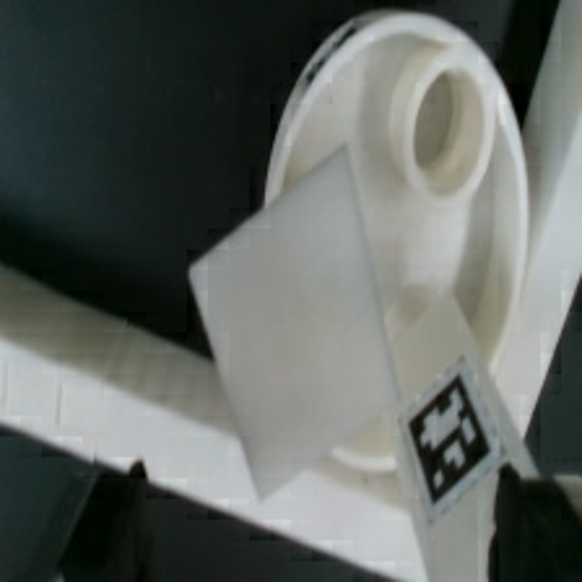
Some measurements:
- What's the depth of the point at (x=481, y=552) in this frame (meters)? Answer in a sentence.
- Relative to the camera, the point at (x=481, y=552) sits at a depth of 0.117 m.
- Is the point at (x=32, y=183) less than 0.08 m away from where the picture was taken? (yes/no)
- no
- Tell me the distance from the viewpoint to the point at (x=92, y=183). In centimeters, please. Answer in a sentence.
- Looking through the camera, the point at (x=92, y=183) is about 17.4 cm away.
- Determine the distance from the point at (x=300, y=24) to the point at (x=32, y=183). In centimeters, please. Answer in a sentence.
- The estimated distance from the point at (x=32, y=183) to the point at (x=300, y=24) is 11.7 cm.
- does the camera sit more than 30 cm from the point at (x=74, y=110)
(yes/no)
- no
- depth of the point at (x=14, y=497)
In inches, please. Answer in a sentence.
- The z-distance from the camera to the point at (x=14, y=497) is 8.0 in.
